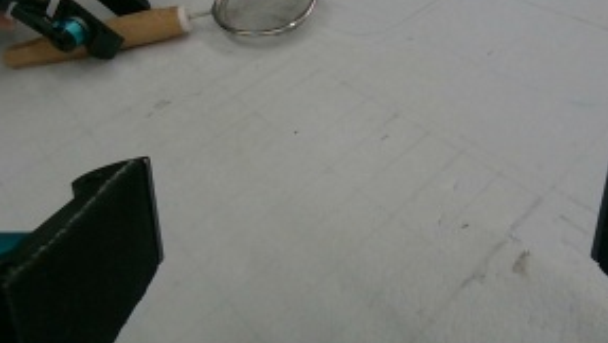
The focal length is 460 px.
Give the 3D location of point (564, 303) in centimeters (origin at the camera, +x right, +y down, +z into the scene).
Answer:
(9.0, 4.6, 15.7)

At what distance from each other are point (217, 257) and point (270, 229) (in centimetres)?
2.4

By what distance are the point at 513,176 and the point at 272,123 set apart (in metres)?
0.118

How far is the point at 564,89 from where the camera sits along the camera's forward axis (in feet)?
0.731

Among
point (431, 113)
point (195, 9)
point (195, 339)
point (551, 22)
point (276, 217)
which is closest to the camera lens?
point (195, 339)

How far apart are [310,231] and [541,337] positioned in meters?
0.092

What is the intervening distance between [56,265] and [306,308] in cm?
12.0

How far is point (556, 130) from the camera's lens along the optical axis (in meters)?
0.207

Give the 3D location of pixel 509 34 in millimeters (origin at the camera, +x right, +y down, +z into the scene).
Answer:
(120, -80, 259)

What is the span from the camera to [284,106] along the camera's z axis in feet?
0.807

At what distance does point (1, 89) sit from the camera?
297mm

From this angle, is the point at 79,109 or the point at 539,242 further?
the point at 79,109

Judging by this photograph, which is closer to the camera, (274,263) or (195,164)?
(274,263)

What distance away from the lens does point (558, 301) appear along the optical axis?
15.7cm

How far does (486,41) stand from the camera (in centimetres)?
25.8

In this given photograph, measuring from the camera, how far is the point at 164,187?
0.725 feet

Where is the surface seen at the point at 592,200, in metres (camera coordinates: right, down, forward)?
(0.117, 0.012, 0.181)

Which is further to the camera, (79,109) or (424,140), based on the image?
(79,109)

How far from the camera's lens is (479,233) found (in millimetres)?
179

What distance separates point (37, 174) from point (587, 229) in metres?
0.255

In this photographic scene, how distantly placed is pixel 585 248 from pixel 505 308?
4.1cm

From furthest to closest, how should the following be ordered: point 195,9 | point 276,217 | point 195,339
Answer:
point 195,9 > point 276,217 > point 195,339

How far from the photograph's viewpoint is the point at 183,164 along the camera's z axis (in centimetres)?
22.9
